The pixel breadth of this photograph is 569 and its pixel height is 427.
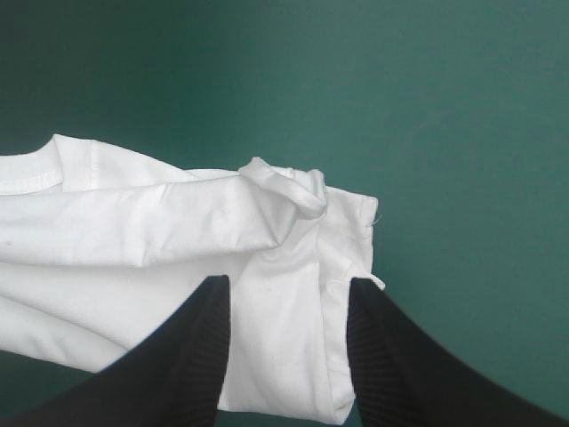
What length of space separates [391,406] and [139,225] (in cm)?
18.6

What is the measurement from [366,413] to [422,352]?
0.028 metres

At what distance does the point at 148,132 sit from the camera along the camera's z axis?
288mm

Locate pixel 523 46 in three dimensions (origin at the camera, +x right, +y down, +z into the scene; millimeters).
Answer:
(142, -87, 263)

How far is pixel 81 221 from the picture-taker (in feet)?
0.814

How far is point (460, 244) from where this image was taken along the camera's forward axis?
26.0 cm

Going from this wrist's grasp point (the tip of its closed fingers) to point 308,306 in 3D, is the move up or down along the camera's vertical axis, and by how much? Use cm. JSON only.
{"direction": "down", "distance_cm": 2.9}

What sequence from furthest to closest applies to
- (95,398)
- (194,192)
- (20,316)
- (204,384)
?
(20,316), (194,192), (204,384), (95,398)

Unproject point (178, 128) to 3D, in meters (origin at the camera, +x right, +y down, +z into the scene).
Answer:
(-0.068, -0.042, 0.286)

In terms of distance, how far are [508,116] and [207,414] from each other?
0.792 ft

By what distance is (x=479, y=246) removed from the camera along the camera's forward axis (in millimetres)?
259

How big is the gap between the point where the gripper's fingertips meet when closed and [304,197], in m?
0.083

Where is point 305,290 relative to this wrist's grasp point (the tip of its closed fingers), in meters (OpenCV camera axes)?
(0.011, 0.021, 0.119)

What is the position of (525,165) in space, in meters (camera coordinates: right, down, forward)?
(0.141, -0.016, 0.259)

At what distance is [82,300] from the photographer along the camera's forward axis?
27.3 centimetres

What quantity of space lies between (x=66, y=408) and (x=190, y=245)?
0.566ft

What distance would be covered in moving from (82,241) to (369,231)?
0.163m

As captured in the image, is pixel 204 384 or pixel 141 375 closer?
pixel 141 375

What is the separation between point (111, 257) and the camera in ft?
0.781

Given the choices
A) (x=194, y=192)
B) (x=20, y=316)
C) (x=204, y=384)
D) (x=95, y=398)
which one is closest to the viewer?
(x=95, y=398)

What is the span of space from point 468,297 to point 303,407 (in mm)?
113

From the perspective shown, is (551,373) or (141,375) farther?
(551,373)

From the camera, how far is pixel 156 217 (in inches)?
9.30

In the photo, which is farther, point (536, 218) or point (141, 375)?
point (536, 218)

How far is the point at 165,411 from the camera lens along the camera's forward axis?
0.063 metres

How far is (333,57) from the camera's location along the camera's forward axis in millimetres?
277

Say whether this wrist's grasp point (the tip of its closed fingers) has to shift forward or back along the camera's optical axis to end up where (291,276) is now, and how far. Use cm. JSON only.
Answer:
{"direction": "forward", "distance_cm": 12.0}
